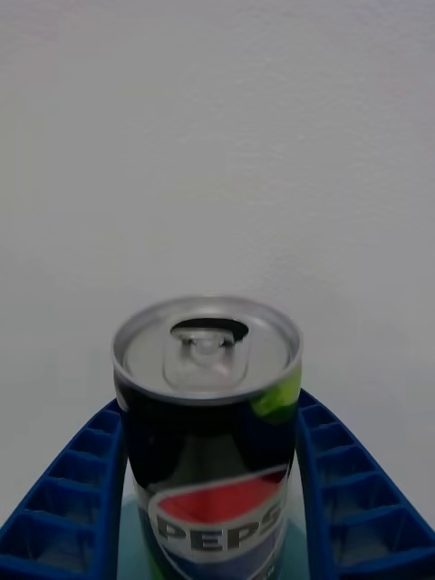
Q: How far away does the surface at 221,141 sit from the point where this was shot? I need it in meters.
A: 0.193 meters
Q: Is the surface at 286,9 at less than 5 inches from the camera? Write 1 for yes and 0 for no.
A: 0
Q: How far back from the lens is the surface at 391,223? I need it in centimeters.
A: 19.2 centimeters
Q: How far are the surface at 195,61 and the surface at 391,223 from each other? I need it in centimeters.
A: 13.5 centimeters
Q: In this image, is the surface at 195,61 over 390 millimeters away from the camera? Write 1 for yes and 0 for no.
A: 0
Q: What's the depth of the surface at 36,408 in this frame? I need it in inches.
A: 10.9 inches
